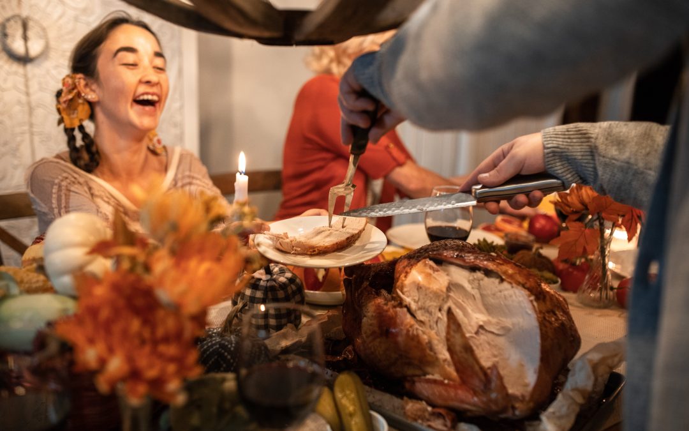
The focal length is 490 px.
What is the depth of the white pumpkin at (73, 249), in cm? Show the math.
Edges: (74, 212), (74, 296)
True size ≈ 10.5 cm
Size in the image = 296 − 212 = 84 px
Depth = focal length × true size / size in the image = 490 × 10.5 / 84 = 61.2 cm
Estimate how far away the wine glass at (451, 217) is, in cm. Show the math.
Edges: (448, 186), (448, 239)
True size ≈ 15.9 cm
Size in the image = 239 − 186 = 53 px
Depth = focal length × true size / size in the image = 490 × 15.9 / 53 = 147.0 cm
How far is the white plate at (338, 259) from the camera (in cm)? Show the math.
Edges: (253, 241), (387, 241)
True size ≈ 27.6 cm
Size in the image = 387 − 253 = 134 px
Depth = focal length × true size / size in the image = 490 × 27.6 / 134 = 100.9 cm
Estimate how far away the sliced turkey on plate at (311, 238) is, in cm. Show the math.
Edges: (272, 245), (367, 223)
True size ≈ 20.4 cm
Size in the image = √((367 − 272)² + (245 − 223)²) = 98 px
Depth = focal length × true size / size in the image = 490 × 20.4 / 98 = 102.0 cm
